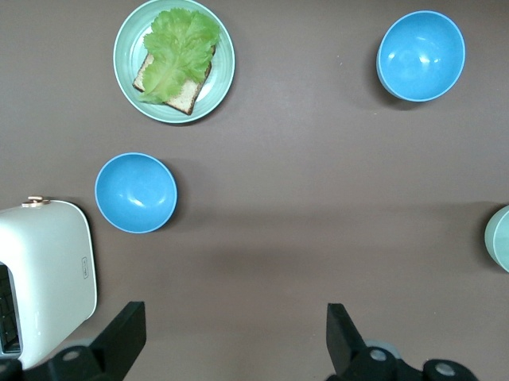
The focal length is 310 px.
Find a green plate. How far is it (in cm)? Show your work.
Pixel: (130, 51)
Edge pixels: (113, 61), (234, 61)
Span in pixels = 234 − 113 = 121 px
Physical span ≈ 19.7 cm
Distance from the camera = focal length × physical span / span in pixels = 310 × 19.7 / 121 = 50.5 cm
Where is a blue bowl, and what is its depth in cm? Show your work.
Pixel: (421, 55)
Edge pixels: (383, 37), (459, 75)
Span in pixels = √((459 − 383)² + (75 − 37)²) = 85 px
Physical span ≈ 13.2 cm
Distance from the camera = focal length × physical span / span in pixels = 310 × 13.2 / 85 = 48.1 cm
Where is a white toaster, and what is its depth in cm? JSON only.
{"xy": [48, 289], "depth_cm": 44.5}
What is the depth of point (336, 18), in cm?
51.3
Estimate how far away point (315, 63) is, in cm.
52.3
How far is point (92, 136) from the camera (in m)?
0.541
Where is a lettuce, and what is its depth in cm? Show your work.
Pixel: (184, 35)
Edge pixels: (148, 52), (208, 62)
Span in pixels = √((208 − 148)² + (62 − 52)²) = 61 px
Physical span ≈ 9.4 cm
Distance from the camera = focal length × physical span / span in pixels = 310 × 9.4 / 61 = 47.8 cm
